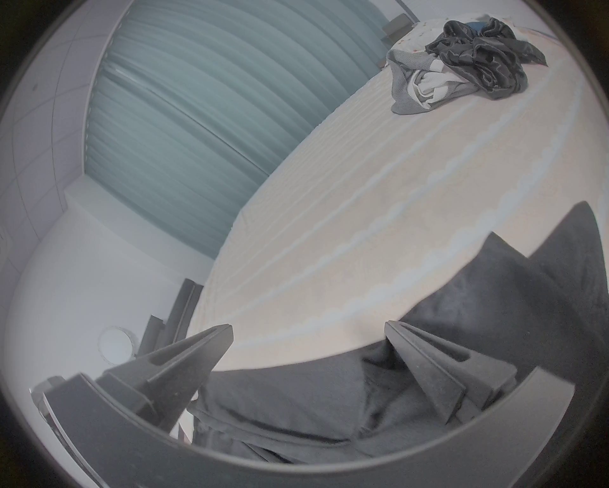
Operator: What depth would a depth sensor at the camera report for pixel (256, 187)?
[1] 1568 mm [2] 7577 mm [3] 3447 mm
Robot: 1
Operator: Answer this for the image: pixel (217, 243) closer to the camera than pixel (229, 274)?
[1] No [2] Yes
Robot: 1
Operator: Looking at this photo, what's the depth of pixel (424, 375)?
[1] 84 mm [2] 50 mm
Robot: 2
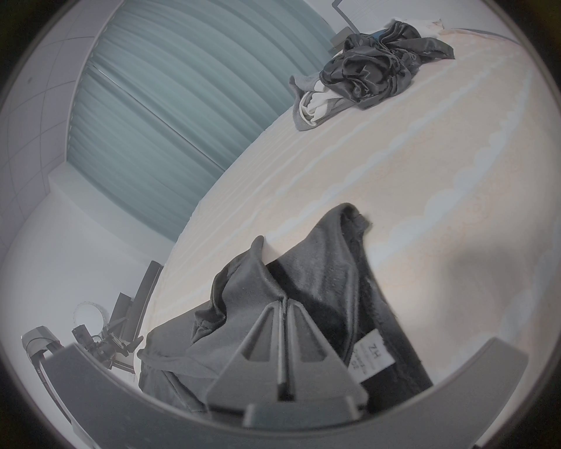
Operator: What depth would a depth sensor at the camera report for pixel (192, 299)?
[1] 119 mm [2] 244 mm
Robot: 2
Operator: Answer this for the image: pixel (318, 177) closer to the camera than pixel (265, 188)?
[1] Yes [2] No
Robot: 1
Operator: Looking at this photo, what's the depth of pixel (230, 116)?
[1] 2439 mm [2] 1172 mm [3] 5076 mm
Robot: 2
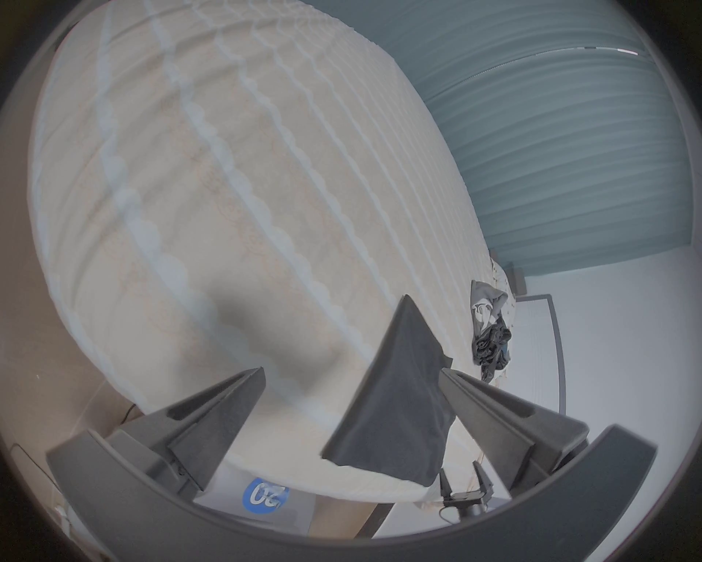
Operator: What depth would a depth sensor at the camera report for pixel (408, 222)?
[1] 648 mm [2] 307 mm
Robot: 2
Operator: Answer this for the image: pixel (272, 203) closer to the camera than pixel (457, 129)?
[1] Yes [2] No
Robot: 1
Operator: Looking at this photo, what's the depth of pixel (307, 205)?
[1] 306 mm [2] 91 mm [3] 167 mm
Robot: 3
